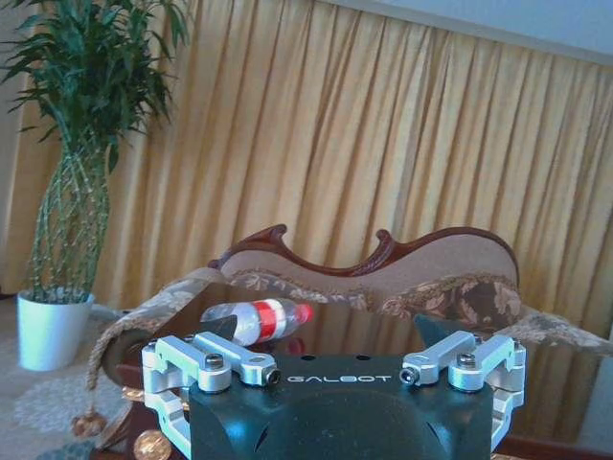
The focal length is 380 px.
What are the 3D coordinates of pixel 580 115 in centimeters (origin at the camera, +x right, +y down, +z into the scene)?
(190.0, -83.5, 260.8)

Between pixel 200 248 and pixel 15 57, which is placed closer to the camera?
pixel 15 57

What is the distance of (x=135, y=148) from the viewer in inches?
96.10

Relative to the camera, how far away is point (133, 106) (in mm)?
1977

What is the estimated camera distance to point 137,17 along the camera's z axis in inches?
73.40

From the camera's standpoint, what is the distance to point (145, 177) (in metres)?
2.49

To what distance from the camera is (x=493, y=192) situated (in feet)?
8.60

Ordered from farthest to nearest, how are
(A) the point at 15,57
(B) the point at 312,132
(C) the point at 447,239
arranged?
(B) the point at 312,132 → (C) the point at 447,239 → (A) the point at 15,57

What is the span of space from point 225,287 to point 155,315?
0.41 meters

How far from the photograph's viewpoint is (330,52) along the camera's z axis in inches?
97.16

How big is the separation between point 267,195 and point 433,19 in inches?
61.55

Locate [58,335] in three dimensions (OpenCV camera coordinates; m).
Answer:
(-1.208, 0.488, 1.809)

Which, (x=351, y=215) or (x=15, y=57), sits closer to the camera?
(x=15, y=57)

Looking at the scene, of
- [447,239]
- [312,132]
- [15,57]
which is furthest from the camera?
[312,132]

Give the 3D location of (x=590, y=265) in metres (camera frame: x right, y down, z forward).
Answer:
(2.023, 0.221, 2.683)

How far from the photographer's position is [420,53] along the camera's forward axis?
2.47 metres

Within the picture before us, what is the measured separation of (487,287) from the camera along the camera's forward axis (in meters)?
1.82

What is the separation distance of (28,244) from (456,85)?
3042 millimetres

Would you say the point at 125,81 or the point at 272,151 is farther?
the point at 272,151

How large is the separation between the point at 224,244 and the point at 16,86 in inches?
62.40

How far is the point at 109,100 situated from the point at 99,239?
2.253ft

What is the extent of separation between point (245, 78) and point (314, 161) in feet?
2.32

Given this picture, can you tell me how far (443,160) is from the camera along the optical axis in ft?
8.39
